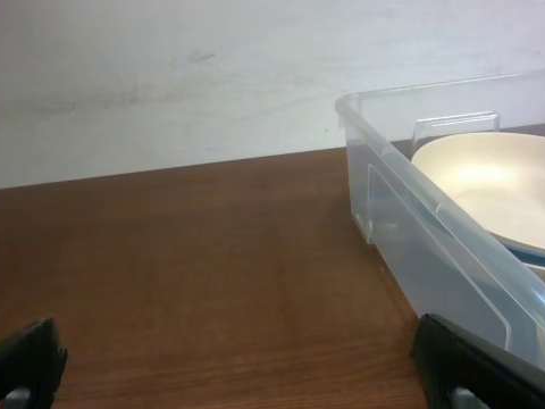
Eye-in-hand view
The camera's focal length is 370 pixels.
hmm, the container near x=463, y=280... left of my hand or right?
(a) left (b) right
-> b
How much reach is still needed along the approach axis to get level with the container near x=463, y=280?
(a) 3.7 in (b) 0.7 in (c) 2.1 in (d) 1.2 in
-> a
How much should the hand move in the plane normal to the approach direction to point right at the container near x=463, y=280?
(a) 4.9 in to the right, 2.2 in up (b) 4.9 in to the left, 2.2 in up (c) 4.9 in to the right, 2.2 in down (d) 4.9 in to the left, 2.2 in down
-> c
